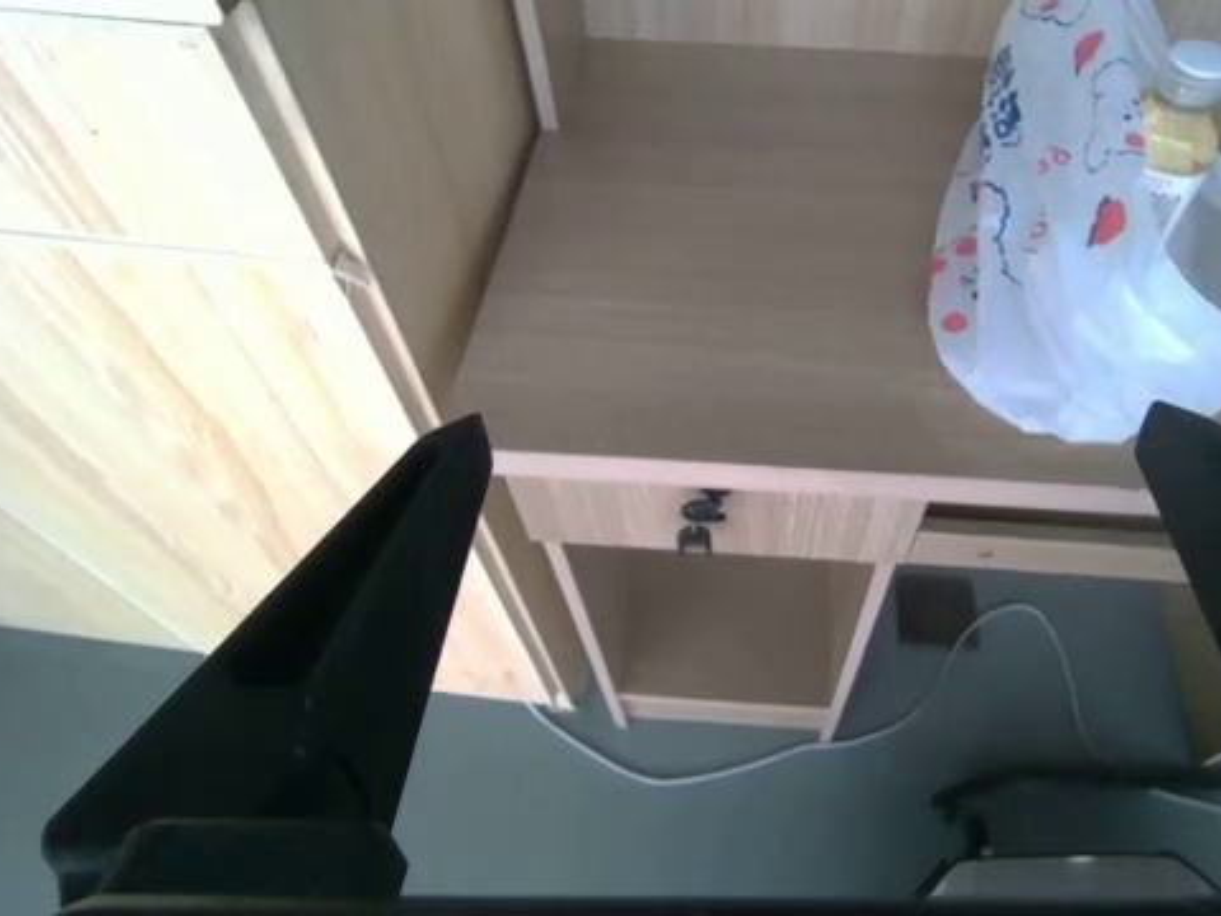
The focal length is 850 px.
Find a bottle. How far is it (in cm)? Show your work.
Pixel: (1186, 92)
Endpoints: (1148, 131), (1218, 146)
Size in pixels = √((1218 − 1148)² + (146 − 131)²) = 72 px
Real size ≈ 4.2 cm
Distance from the camera = focal length × real size / size in pixels = 850 × 4.2 / 72 = 49.6 cm
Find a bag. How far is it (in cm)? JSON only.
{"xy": [1079, 334], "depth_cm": 48.3}
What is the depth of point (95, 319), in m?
0.53
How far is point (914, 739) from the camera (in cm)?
113.6
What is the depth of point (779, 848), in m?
1.06
